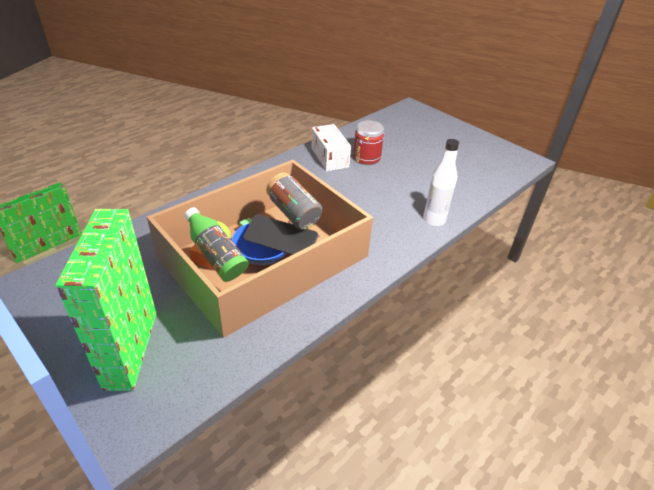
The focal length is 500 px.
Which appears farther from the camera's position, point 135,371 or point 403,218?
point 403,218

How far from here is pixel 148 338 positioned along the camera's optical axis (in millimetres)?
997

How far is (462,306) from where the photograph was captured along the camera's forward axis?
7.664ft

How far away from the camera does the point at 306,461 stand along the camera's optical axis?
5.760 feet

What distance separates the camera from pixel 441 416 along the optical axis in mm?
1908

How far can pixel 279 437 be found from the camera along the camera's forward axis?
5.966 feet

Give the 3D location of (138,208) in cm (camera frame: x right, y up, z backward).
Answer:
(-103.8, 20.0, -277.3)

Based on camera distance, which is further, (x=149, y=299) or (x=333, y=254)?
(x=333, y=254)

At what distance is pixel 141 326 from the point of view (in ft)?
3.13

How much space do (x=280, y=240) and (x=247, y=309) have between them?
20.0cm

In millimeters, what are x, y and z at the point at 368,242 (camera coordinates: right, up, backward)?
(97, 5, -1180)

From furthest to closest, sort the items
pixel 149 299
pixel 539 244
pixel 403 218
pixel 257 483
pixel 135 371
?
1. pixel 539 244
2. pixel 257 483
3. pixel 403 218
4. pixel 149 299
5. pixel 135 371

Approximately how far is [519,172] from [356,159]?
0.49 m

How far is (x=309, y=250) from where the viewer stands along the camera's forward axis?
41.02 inches

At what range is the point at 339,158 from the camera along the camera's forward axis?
147.2 cm

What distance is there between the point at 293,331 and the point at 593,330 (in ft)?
5.83

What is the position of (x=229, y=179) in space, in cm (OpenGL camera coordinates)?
(-27.8, 18.7, -143.1)

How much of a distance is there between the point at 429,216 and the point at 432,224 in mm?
27

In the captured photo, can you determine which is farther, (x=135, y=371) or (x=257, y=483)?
(x=257, y=483)

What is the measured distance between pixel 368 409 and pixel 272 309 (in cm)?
101.5

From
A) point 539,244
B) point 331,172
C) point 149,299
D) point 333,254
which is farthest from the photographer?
point 539,244

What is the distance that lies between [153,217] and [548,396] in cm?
168.2

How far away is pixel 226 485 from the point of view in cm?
168.3
